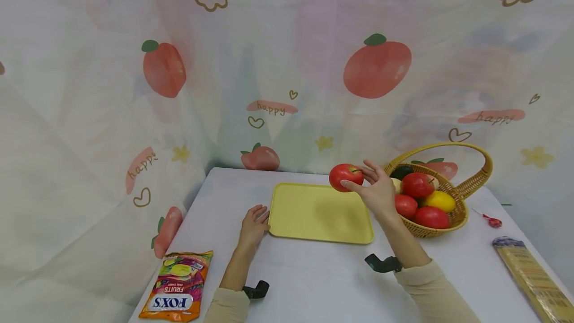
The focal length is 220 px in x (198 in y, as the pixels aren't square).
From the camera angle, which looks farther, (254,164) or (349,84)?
(254,164)

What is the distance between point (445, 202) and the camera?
24.51 inches

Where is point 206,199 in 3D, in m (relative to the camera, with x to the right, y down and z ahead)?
(-0.250, 0.150, 0.768)

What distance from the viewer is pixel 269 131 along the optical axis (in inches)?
28.55

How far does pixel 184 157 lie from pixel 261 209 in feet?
1.015

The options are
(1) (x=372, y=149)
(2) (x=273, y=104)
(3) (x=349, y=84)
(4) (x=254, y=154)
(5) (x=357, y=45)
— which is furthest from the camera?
(4) (x=254, y=154)

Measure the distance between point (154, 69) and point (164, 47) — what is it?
0.244ft

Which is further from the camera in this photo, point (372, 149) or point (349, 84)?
point (372, 149)

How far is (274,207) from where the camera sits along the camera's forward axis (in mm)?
692

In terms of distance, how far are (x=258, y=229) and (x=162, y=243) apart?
10.63 inches

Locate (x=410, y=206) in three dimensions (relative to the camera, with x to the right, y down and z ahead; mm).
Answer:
(377, 139, 609)

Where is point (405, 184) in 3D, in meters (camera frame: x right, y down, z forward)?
(0.386, 0.076, 0.649)

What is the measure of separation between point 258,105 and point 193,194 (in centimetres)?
41.6

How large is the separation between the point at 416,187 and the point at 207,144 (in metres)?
0.704

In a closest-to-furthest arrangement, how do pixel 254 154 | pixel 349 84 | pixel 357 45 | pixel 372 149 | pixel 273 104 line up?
pixel 357 45
pixel 349 84
pixel 273 104
pixel 372 149
pixel 254 154

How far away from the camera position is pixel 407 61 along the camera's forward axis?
20.17 inches

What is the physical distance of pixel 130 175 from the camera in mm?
468

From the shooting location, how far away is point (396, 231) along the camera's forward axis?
41.6 cm

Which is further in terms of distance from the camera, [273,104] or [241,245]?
[273,104]

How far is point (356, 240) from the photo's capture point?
605 millimetres

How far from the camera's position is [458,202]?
62.6 centimetres

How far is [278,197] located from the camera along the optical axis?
0.717 meters

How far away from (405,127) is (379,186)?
287mm
